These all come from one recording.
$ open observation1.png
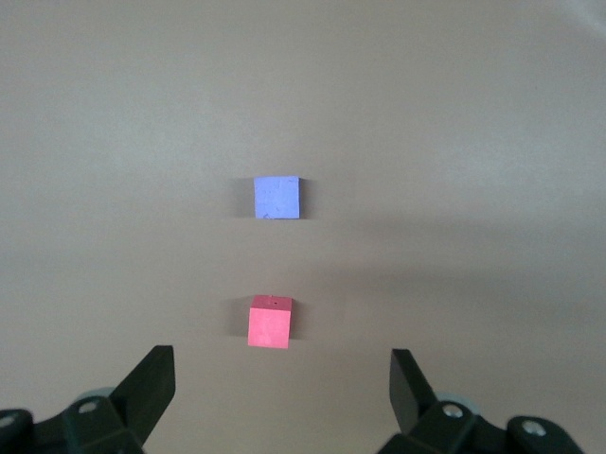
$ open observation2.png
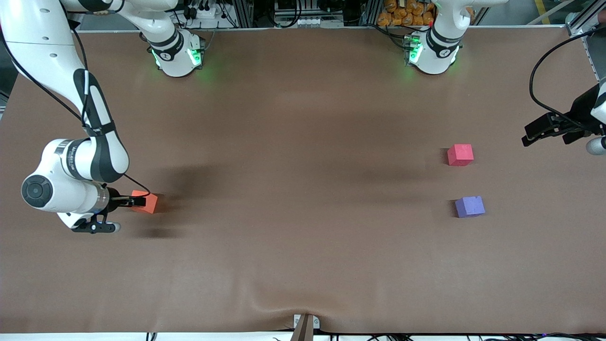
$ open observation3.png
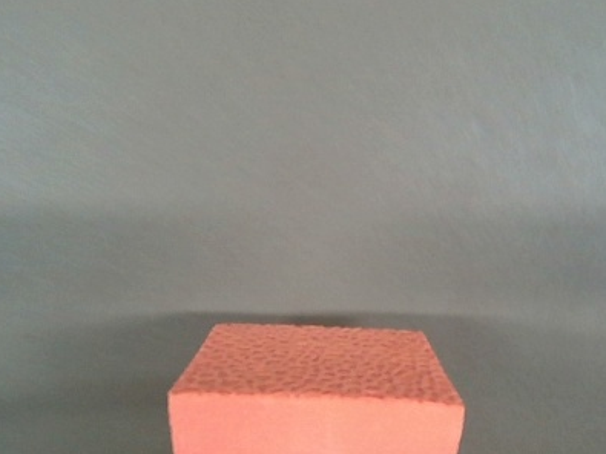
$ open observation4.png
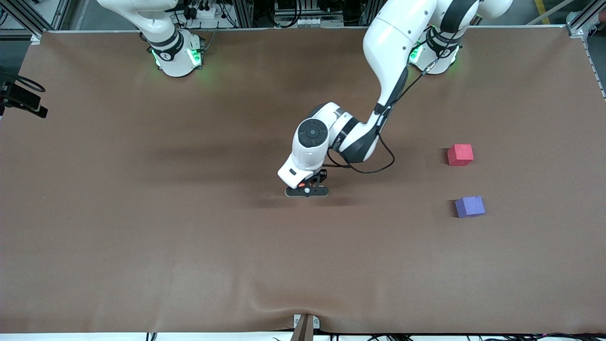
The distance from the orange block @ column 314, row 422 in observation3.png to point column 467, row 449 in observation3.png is 12.0cm.
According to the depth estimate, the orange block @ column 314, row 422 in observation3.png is 11.4cm from the camera.
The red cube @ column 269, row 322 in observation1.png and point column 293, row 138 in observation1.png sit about 27.9cm from each other.
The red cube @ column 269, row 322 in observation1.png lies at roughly 53.9cm from the camera.
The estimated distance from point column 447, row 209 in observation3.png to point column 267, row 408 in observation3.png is 11.8cm.
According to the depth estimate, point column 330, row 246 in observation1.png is 58.3cm from the camera.
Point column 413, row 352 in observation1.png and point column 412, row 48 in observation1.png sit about 48.3cm from each other.
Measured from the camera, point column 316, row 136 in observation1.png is 56.0cm away.
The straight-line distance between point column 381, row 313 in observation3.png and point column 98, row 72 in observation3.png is 12.6cm.
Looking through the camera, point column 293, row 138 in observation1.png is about 56.0cm away.
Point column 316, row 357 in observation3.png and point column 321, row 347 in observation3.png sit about 0.8cm from each other.
